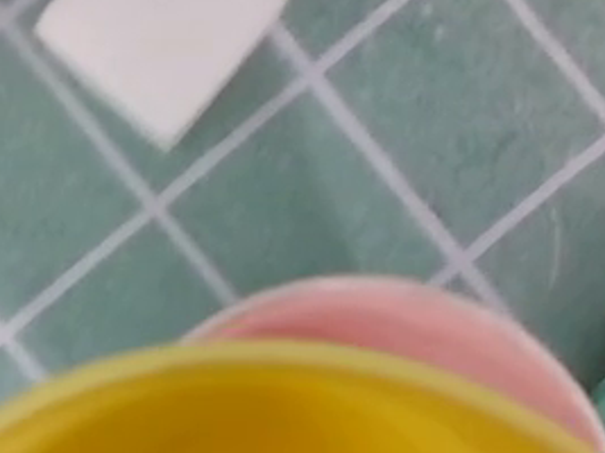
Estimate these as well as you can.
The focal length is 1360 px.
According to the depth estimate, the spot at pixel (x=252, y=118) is 29.5 centimetres from the camera.
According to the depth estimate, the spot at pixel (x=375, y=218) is 29.8 centimetres from the camera.
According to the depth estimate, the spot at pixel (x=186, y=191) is 29.2 centimetres from the camera.
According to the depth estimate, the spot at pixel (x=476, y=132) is 30.4 centimetres from the camera.
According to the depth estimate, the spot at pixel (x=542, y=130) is 30.6 centimetres from the camera.
